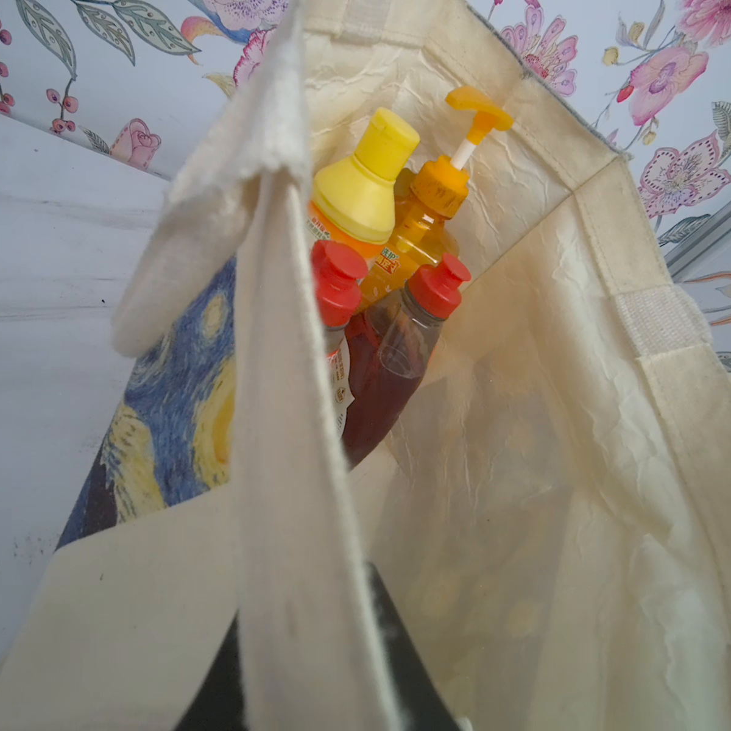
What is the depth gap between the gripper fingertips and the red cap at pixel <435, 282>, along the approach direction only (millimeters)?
around 148 mm
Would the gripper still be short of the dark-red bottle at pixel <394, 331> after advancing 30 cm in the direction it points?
no
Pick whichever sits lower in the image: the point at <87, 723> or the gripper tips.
the point at <87, 723>
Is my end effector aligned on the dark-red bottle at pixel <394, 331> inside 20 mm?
no
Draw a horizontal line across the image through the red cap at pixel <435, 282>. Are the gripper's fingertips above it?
no
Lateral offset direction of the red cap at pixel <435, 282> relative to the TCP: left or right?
right
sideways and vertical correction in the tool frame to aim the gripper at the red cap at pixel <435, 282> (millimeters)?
right 62 mm / up 22 mm
